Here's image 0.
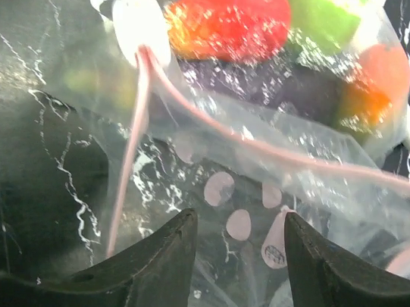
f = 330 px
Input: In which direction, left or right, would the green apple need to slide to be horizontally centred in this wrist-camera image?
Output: left
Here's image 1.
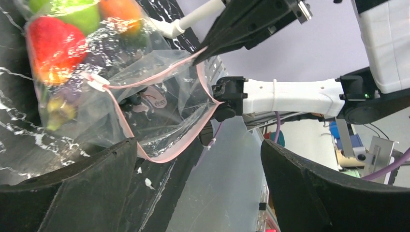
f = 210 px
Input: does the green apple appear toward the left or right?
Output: left
